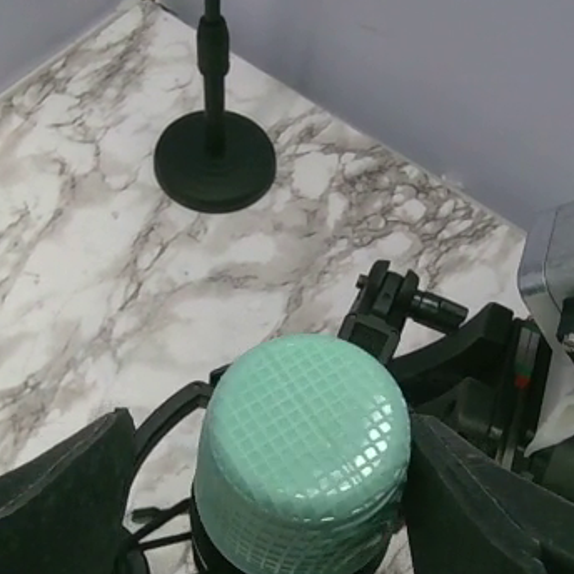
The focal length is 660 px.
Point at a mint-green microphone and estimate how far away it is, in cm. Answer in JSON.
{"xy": [302, 451], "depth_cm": 11.7}
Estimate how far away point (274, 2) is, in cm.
63.0
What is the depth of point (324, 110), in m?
0.64
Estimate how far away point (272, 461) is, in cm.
11.6
